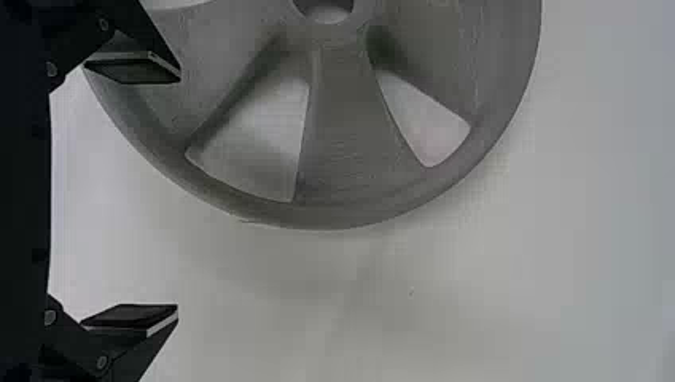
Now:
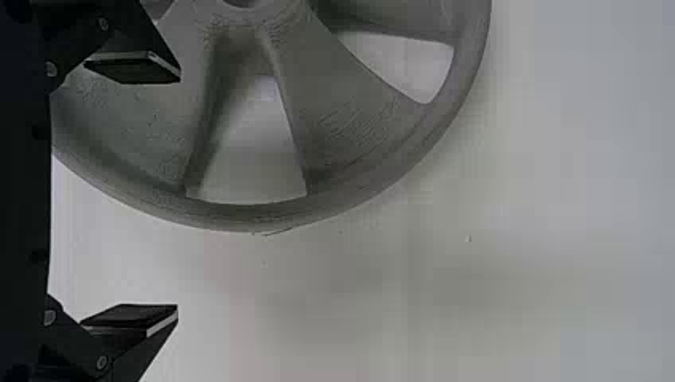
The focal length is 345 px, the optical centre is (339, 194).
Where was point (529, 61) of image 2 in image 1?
[527, 166]
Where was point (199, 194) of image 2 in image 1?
[199, 158]
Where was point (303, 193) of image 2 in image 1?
[289, 199]
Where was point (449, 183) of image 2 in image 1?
[417, 241]
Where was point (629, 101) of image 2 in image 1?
[591, 235]
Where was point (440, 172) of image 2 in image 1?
[413, 228]
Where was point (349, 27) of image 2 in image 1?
[391, 68]
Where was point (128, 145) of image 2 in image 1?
[152, 89]
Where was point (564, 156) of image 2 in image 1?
[520, 258]
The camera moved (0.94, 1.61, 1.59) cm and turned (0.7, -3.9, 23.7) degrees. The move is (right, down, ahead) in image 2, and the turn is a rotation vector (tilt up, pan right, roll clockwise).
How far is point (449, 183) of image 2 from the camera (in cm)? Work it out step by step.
Match in image 1: (417, 241)
Lens distortion: small
With the camera's turn undone = (417, 241) rotated by (-0.7, 3.9, -23.7) degrees = (455, 205)
Disparity in y = 205 - 183 = 22 px
Pixels from centre = 205 - 194 = 11 px
Depth = (focal length × move down - pixels from centre × move ahead) / disparity = (345 × 1.61 - 11 × 1.59) / 22 = (555.45 - 17.49) / 22 = 537.96 / 22 = 24.5 cm
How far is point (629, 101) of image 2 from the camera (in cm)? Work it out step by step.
Match in image 1: (591, 235)
Lens distortion: small
With the camera's turn undone = (591, 235) rotated by (-0.7, 3.9, -23.7) degrees = (624, 126)
Disparity in y = 126 - 101 = 25 px
Pixels from centre = 126 - 194 = -68 px
Depth = (focal length × move down - pixels from centre × move ahead) / disparity = (345 × 1.61 - (-68) × 1.59) / 25 = (555.45 - (-108.12)) / 25 = 663.57 / 25 = 26.5 cm
